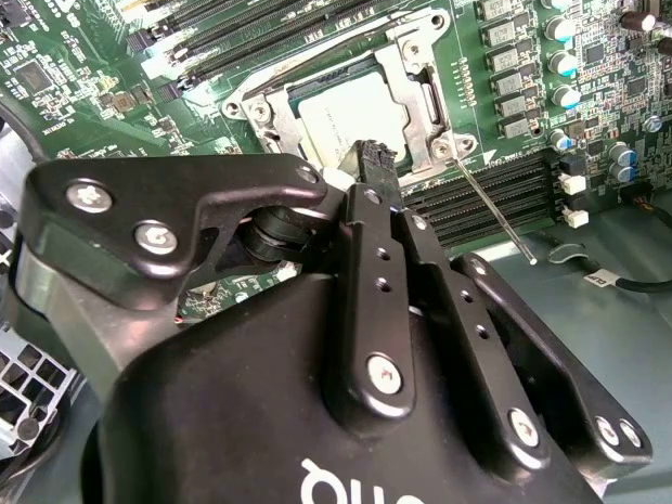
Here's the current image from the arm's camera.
From the lens, the spot at pixel (x=30, y=127) is about 19.8 cm away.
Between the spot at pixel (x=190, y=392) and the spot at pixel (x=201, y=43), the one more in the foreground is the spot at pixel (x=190, y=392).
Between the spot at pixel (x=272, y=367) and the spot at pixel (x=465, y=257), the one closer to the camera is the spot at pixel (x=272, y=367).
Of the spot at pixel (x=198, y=214) and the spot at pixel (x=306, y=209), the shallower in depth is the spot at pixel (x=198, y=214).
